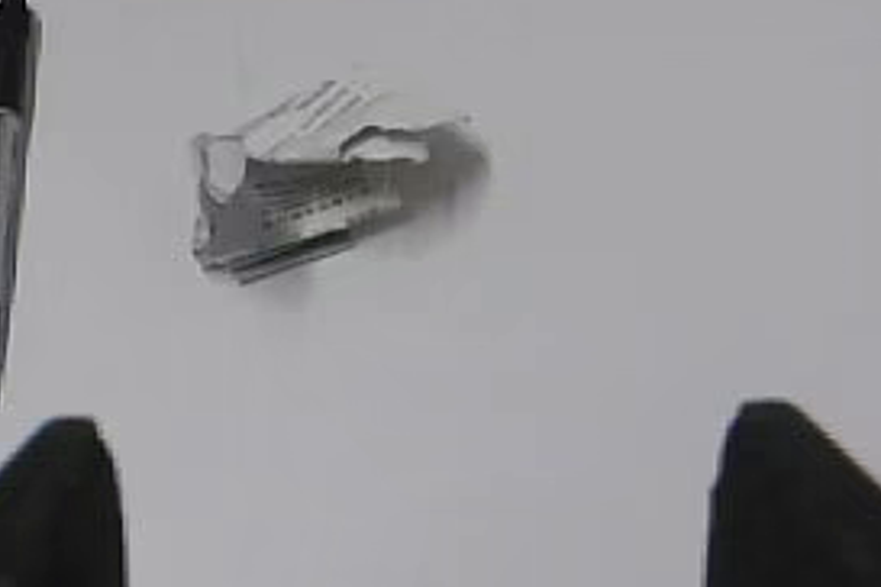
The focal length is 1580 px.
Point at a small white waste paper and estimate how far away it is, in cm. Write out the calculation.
Location: (324, 166)
Edges: (197, 225), (445, 116)
Apparent size = √((445 - 197)² + (225 - 116)²) = 271 px
True size ≈ 7.1 cm
Depth = focal length · true size / apparent size = 1580 · 7.1 / 271 = 41.4 cm
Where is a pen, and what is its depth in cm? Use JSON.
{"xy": [11, 43], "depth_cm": 45.3}
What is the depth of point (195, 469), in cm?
37.5
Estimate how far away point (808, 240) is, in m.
0.406
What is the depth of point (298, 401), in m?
0.385
